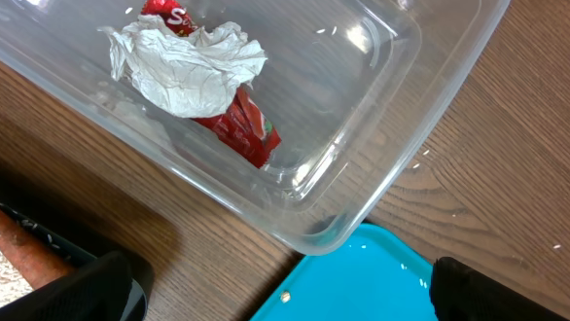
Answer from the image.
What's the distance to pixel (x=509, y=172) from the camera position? Somewhere near 287 millimetres.
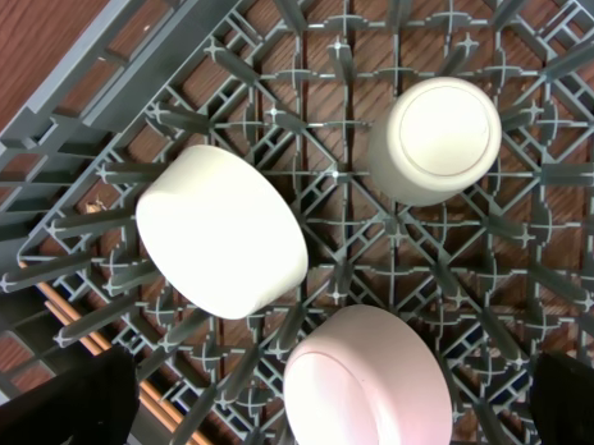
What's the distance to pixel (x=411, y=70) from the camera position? Somewhere near 306 millimetres.
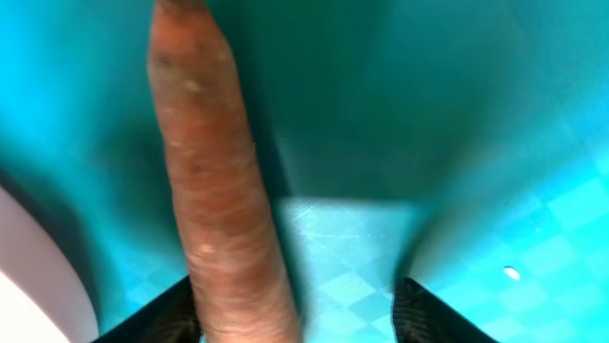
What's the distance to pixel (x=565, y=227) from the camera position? Somewhere near 83 millimetres.
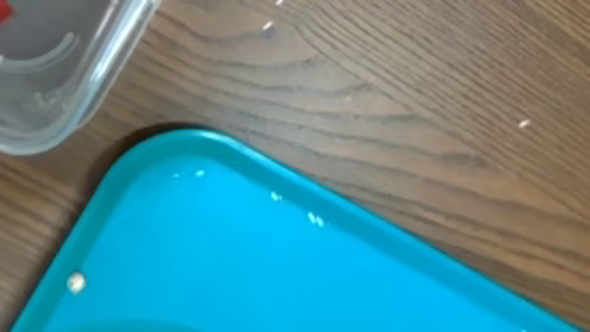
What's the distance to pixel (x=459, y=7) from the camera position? Somewhere near 388 millimetres.
